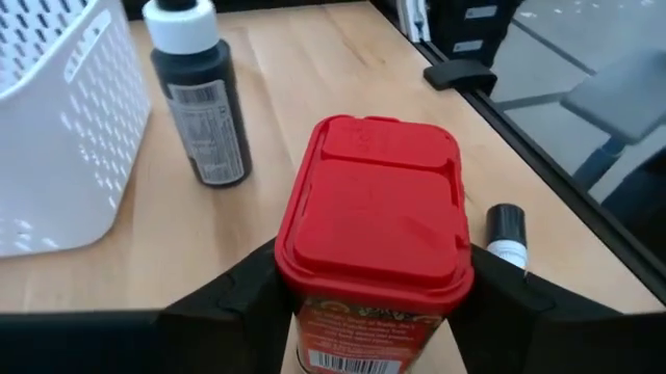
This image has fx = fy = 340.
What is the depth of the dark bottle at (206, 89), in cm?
15.3
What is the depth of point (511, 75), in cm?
194.6
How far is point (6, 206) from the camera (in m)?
0.132
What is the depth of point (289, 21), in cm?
35.0
